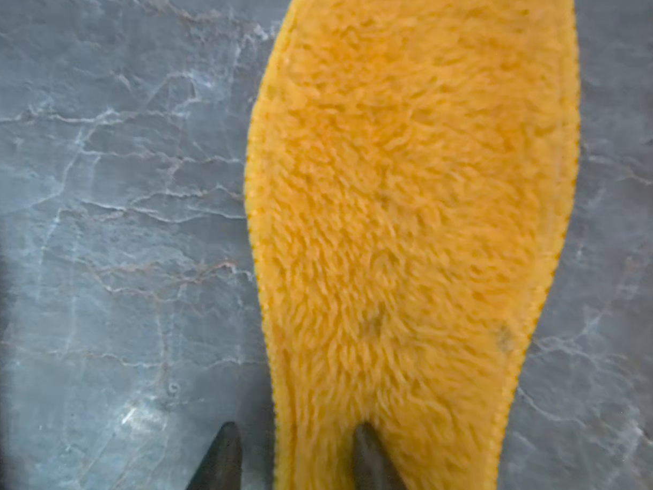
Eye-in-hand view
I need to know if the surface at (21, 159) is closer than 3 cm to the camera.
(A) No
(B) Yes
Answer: (A)
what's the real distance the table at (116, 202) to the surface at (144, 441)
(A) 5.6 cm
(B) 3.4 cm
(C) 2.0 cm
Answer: (A)
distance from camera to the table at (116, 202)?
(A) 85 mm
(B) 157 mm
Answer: (A)
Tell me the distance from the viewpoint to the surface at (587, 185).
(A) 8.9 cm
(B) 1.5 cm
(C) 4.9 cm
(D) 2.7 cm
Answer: (A)
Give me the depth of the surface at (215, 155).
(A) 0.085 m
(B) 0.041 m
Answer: (A)
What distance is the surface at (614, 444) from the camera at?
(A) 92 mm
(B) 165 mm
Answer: (A)
